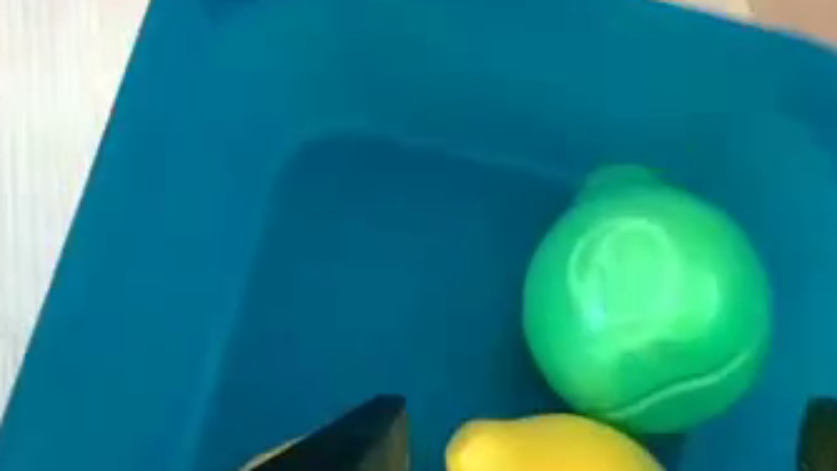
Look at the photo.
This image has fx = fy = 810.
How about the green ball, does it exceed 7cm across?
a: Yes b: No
b

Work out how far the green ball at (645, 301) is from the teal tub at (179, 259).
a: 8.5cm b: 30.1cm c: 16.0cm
a

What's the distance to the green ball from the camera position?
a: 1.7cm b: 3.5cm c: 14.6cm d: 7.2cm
c

